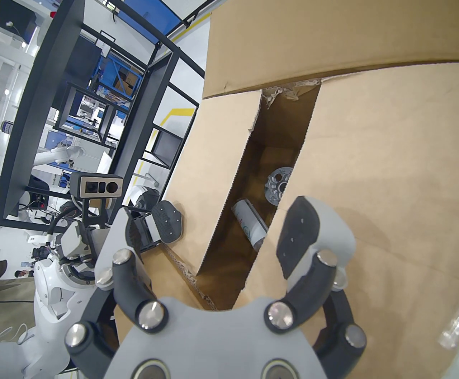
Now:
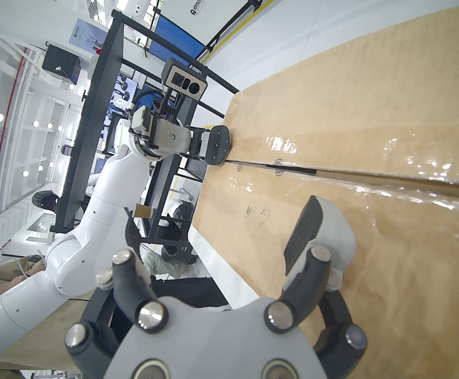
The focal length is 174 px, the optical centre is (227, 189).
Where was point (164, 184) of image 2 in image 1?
[125, 174]
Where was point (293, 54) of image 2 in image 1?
hidden
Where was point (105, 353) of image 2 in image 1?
on the gripper
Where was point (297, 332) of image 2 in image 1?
on the gripper
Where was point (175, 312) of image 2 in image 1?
on the gripper
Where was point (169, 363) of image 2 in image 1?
on the gripper
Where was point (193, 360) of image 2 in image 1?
on the gripper
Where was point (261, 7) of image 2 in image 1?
out of view
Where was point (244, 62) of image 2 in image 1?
hidden
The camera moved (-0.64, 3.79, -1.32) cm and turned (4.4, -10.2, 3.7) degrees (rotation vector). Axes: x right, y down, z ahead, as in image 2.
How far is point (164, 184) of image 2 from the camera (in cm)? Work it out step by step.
Match in image 1: (125, 174)
Lens distortion: small
With the camera's turn undone = (125, 174) rotated by (-4.4, 10.2, -3.7) degrees = (163, 193)
Disparity in y = 193 - 184 = 9 px, too small to triangulate
Depth: about 73.8 cm
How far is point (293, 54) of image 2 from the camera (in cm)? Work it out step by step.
Match in image 1: hidden, so can't triangulate
Depth: about 136.4 cm
